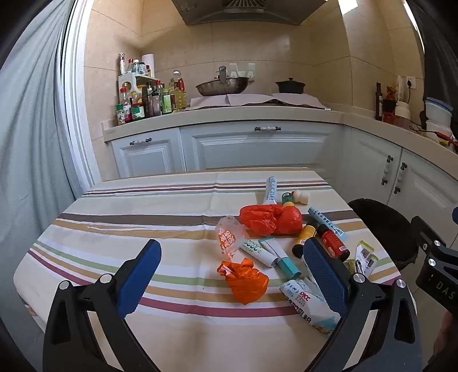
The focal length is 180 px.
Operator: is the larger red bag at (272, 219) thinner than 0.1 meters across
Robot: yes
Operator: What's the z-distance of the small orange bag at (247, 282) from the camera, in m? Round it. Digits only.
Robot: 0.16
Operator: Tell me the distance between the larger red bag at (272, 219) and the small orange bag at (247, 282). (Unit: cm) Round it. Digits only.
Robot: 12
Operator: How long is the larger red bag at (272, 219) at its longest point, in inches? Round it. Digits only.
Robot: 4
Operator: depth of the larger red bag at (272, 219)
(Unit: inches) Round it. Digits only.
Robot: 10
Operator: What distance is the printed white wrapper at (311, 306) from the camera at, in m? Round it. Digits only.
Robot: 0.13
